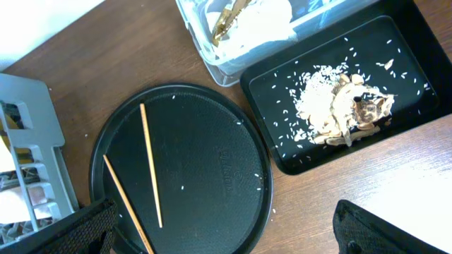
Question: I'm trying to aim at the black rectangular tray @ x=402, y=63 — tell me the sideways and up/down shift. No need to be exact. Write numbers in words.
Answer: Right by twenty-eight centimetres, then up by one centimetre

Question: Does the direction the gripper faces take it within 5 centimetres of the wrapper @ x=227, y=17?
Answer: No

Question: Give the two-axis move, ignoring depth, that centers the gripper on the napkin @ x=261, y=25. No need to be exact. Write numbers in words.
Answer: Right by six centimetres, then up by seven centimetres

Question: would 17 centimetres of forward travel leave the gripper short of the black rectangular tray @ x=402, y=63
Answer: Yes

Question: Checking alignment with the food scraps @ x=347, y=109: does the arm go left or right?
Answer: Right

